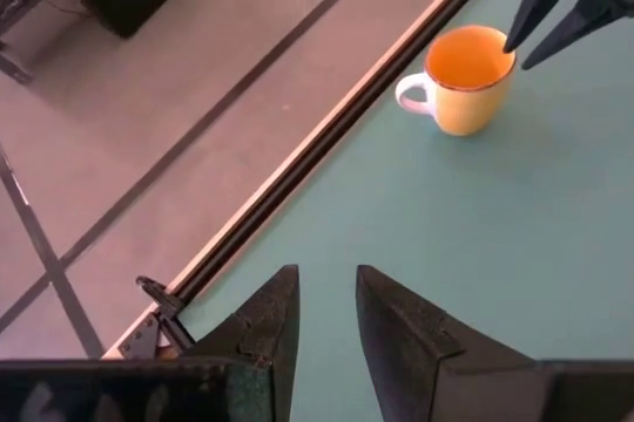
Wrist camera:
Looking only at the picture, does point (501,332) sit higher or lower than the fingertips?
In the picture, point (501,332) appears lower than the fingertips.

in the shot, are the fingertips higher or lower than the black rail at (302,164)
The fingertips are lower in the shot.

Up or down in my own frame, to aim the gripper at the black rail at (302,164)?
To aim directly at the black rail at (302,164), the end effector must shift, in its own frame, down.

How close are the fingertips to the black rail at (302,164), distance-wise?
The distance from the fingertips to the black rail at (302,164) is 404 millimeters.

